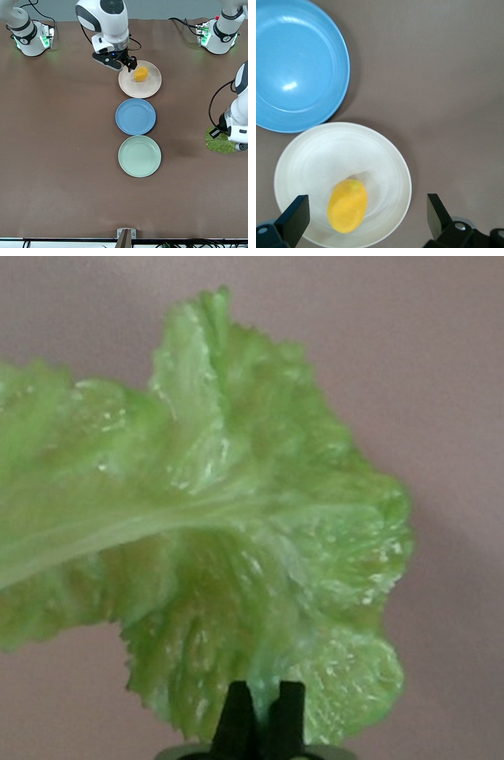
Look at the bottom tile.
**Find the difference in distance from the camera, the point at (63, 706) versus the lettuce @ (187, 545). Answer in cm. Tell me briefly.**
24.1 centimetres farther.

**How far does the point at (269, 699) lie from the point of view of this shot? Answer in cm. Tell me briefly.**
Looks like 15.8 centimetres.

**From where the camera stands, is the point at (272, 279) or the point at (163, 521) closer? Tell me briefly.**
The point at (163, 521) is closer to the camera.

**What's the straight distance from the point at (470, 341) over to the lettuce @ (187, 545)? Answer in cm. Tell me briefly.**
Roughly 24.0 centimetres.

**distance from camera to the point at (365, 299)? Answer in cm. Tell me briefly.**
33.5 centimetres.

